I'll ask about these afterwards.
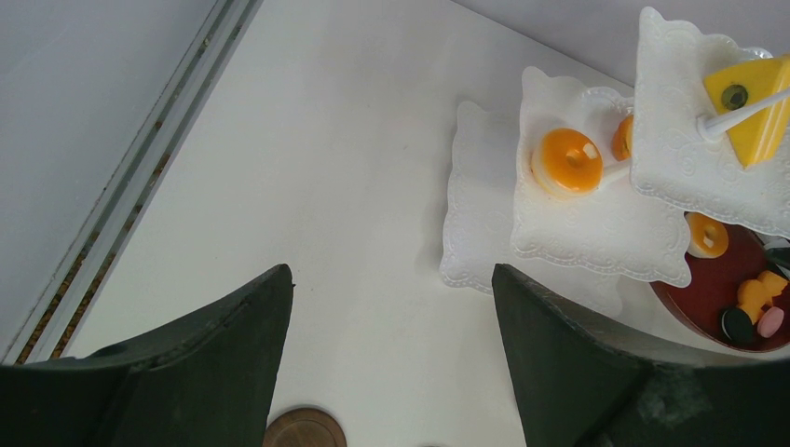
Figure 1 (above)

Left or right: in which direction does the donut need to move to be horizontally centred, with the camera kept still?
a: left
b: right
a
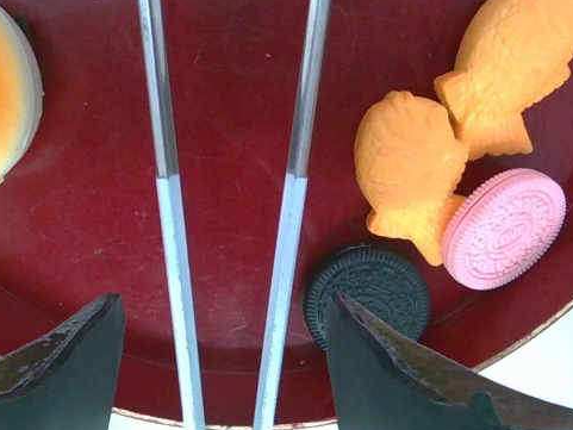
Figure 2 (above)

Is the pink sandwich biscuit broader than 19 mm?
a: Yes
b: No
a
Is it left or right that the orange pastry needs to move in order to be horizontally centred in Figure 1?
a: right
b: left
b
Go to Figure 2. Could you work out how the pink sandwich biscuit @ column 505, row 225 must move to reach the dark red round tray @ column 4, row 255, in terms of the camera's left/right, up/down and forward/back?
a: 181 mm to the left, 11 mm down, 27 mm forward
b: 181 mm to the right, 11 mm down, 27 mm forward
a
